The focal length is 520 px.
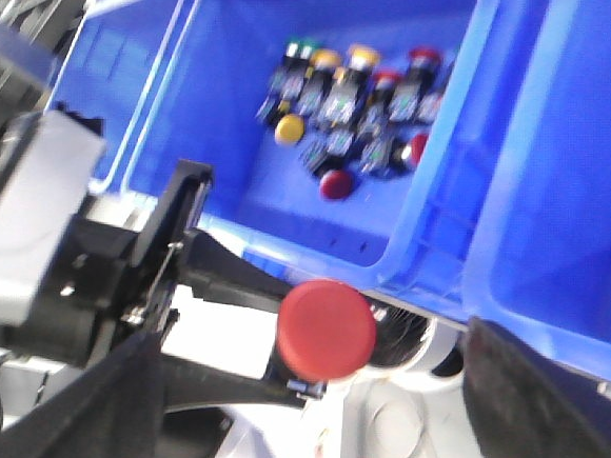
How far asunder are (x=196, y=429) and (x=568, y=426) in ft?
1.748

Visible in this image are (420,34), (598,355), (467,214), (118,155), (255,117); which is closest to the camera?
(598,355)

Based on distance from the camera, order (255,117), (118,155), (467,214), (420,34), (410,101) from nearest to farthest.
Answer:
1. (467,214)
2. (410,101)
3. (420,34)
4. (118,155)
5. (255,117)

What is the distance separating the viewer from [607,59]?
0.313 metres

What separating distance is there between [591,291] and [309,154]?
1.129 ft

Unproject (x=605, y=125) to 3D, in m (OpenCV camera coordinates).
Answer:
(0.186, -0.064, 0.326)

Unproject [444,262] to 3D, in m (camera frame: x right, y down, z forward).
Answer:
(0.092, 0.022, 0.345)

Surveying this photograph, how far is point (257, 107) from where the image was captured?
70.8 centimetres

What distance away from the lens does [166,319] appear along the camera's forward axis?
251 mm

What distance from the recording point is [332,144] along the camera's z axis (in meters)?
0.588

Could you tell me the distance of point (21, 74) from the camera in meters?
0.951

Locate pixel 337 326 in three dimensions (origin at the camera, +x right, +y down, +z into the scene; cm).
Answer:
(1.2, 3.6, 19.0)

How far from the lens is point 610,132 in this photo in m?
0.332

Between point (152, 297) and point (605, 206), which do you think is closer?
point (152, 297)

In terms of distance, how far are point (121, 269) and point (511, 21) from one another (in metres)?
0.279

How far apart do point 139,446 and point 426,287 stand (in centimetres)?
27.0

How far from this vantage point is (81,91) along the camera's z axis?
38.97 inches

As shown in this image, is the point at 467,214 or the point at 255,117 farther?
the point at 255,117

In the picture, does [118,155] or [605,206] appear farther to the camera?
[118,155]

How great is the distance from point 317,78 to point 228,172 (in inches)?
6.75

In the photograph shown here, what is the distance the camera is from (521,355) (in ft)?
0.310

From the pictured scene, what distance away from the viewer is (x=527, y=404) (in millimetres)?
87
